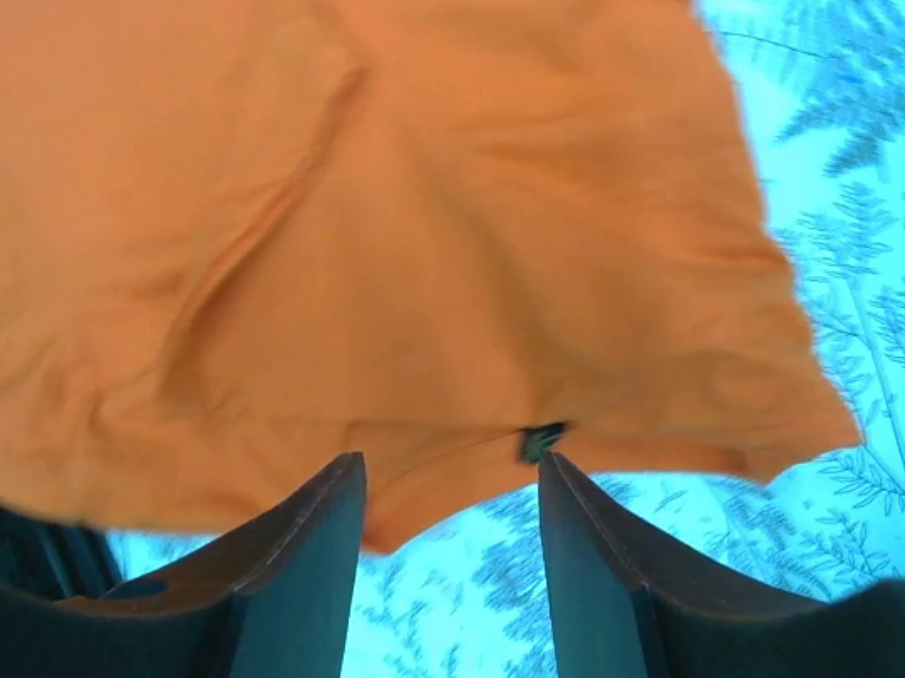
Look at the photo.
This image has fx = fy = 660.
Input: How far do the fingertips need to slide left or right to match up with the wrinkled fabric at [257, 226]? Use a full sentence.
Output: Measured sideways from the fingers, the position of the wrinkled fabric at [257, 226] is 7 centimetres left.
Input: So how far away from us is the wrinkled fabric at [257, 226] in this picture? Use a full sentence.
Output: Looking through the camera, the wrinkled fabric at [257, 226] is about 23 centimetres away.
